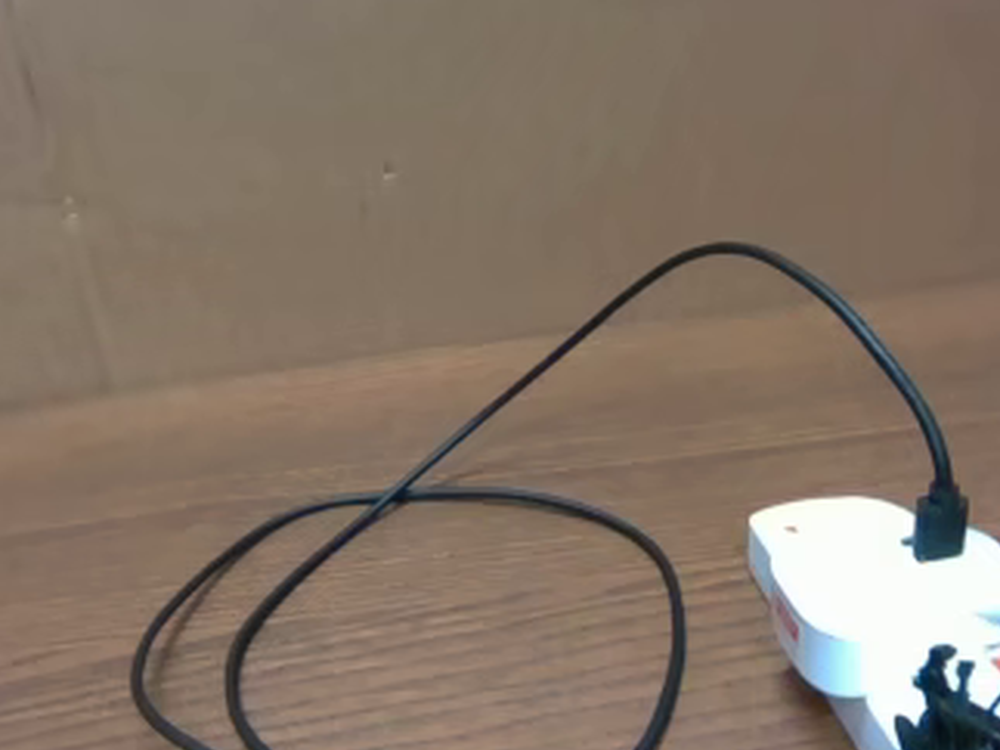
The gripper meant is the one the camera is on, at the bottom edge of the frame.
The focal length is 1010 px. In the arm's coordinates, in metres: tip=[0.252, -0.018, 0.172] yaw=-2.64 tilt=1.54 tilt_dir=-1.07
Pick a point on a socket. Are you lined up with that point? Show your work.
Socket: at (880, 599)
Spot straight below the gripper: below the image
Gap right in the image ~ 0.119 m
Gap up in the image ~ 0.167 m
Image right, in the arm's axes = (cos(yaw), sin(yaw)) = (cos(-2.64), sin(-2.64)) = (-0.877, -0.481)
Image up, in the arm's axes = (-sin(yaw), cos(yaw)) = (0.481, -0.877)
Move = gap right * image right + gap up * image up = 0.119 * (-0.877, -0.481) + 0.167 * (0.481, -0.877) = (-0.024, -0.204) m
Goal = tip + move = (0.252, -0.018) + (-0.024, -0.204) = (0.228, -0.222) m
Length of the move = sqrt((-0.024)**2 + (-0.204)**2) = 0.205 m
Lined up (within 0.02 m)? 0.205 >= 0.02, so no
